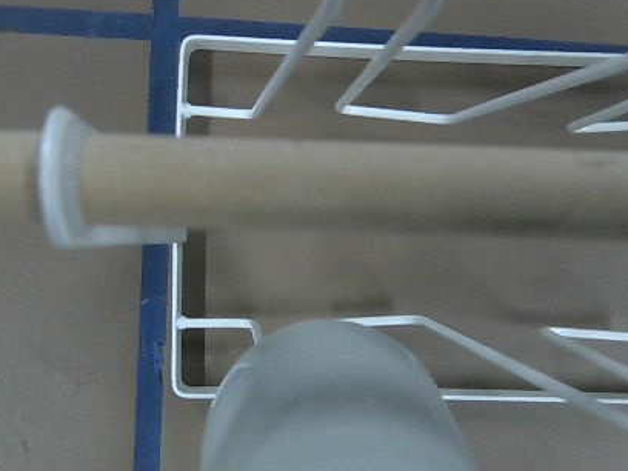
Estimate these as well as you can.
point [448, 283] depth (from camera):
273mm
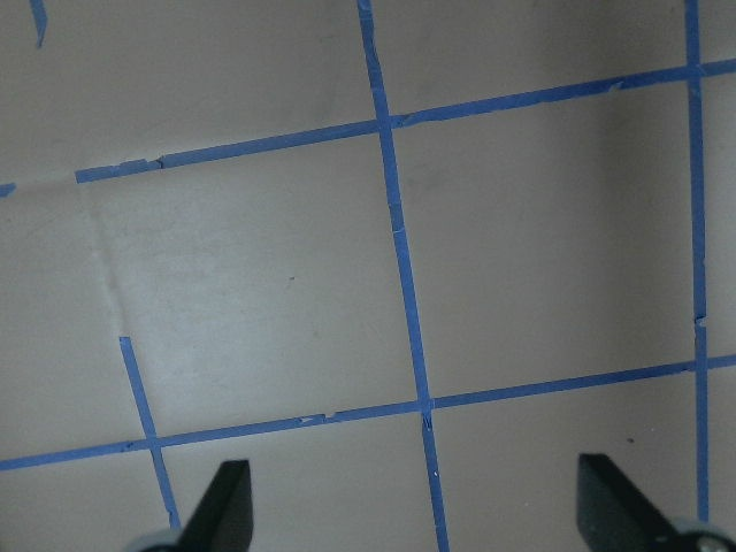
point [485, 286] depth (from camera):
441mm
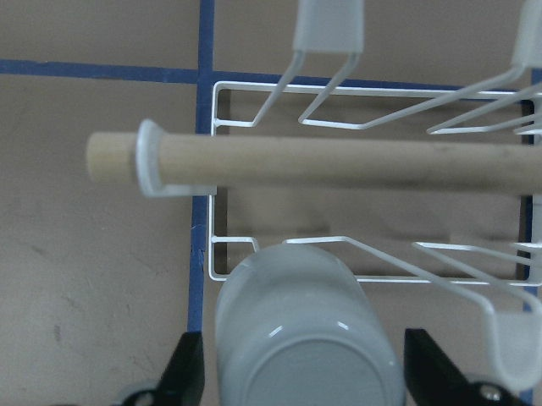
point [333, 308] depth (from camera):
123mm
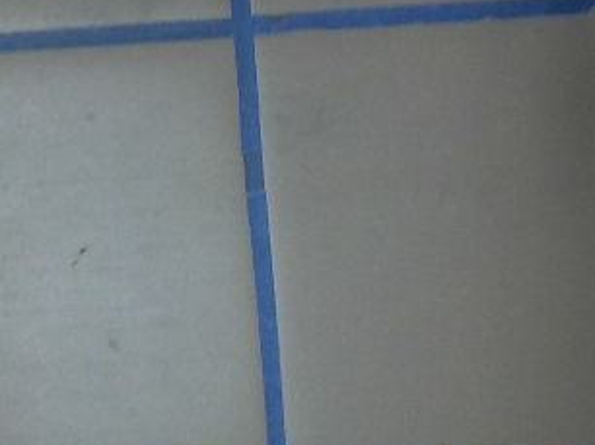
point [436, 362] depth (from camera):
482mm
